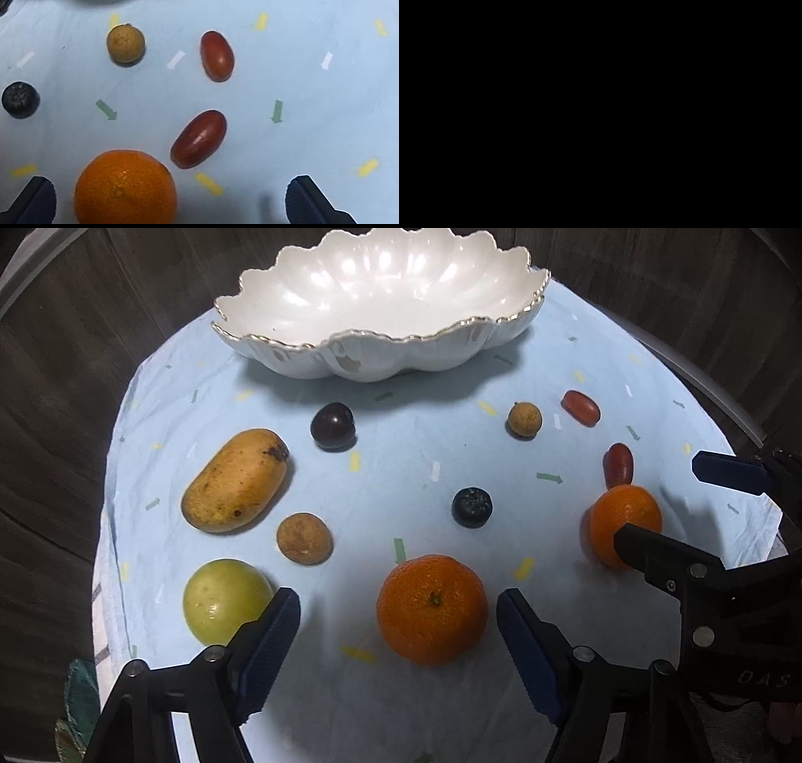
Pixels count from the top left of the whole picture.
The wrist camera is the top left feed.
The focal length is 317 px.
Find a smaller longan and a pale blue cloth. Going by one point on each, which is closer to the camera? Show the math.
Smaller longan: pixel (126, 44), depth ≈ 17.2 cm
Pale blue cloth: pixel (320, 25), depth ≈ 19.7 cm
Comparison: 17.2 < 19.7
Answer: smaller longan
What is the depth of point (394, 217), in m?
0.135
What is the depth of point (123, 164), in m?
0.126
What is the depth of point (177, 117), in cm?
16.9
